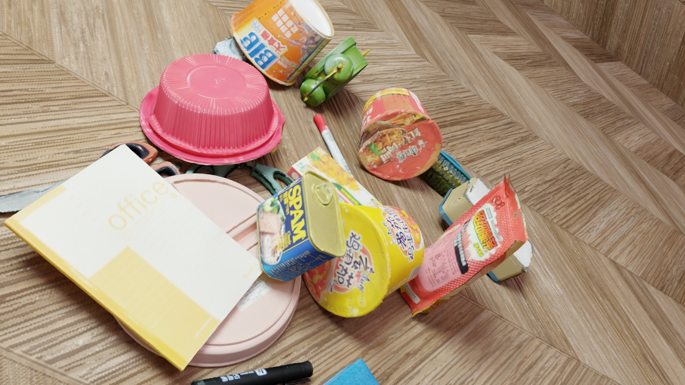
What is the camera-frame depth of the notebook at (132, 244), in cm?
49.0
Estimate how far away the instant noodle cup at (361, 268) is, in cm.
61.8
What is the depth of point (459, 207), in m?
0.791
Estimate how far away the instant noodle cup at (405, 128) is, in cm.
83.1
